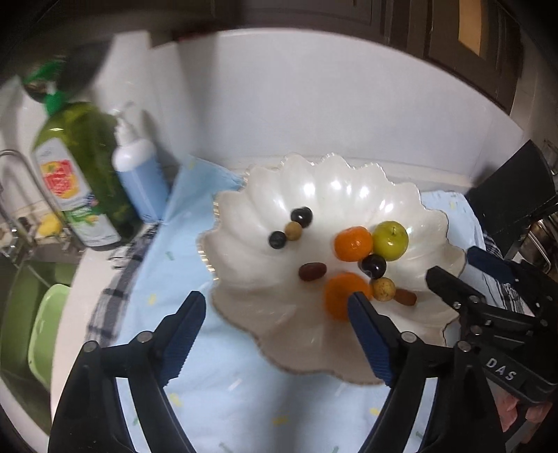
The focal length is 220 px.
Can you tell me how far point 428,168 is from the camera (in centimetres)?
31.4

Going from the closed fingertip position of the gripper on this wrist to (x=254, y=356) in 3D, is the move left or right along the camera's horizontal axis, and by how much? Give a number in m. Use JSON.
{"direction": "left", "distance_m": 0.021}

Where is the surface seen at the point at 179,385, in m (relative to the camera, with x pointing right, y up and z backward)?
(-0.093, -0.142, -0.152)

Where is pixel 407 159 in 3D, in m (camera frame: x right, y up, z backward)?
(0.225, 0.134, -0.303)

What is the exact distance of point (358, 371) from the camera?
0.121 meters

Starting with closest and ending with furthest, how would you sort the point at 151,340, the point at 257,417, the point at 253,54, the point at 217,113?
the point at 151,340 → the point at 257,417 → the point at 253,54 → the point at 217,113

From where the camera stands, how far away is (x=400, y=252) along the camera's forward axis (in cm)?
21.7

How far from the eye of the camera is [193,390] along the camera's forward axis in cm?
15.2

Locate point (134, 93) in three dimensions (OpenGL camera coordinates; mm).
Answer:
(-191, 191, -191)

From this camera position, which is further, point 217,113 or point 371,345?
point 217,113

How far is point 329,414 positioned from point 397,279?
0.552ft

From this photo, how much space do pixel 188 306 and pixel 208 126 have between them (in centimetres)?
24.8

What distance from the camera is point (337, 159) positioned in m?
0.285

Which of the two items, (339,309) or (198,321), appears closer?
(198,321)

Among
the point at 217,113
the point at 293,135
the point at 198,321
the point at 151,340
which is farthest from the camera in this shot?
the point at 293,135

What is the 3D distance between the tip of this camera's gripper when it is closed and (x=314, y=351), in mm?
71

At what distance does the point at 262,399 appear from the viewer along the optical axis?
0.152m

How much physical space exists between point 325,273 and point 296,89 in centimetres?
22.7

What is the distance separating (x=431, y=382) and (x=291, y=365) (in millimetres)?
175

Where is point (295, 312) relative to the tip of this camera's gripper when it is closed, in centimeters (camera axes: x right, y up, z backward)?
(1.9, -4.0, -7.2)

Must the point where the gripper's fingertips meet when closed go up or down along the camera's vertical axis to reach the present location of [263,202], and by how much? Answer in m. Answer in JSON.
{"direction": "up", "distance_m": 0.077}

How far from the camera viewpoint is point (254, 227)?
0.256 metres

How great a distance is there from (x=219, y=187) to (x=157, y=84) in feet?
0.582

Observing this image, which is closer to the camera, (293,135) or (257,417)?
(257,417)

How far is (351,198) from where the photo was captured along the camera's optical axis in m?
0.289

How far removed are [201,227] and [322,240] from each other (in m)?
0.162

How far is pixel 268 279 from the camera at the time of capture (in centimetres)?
22.7
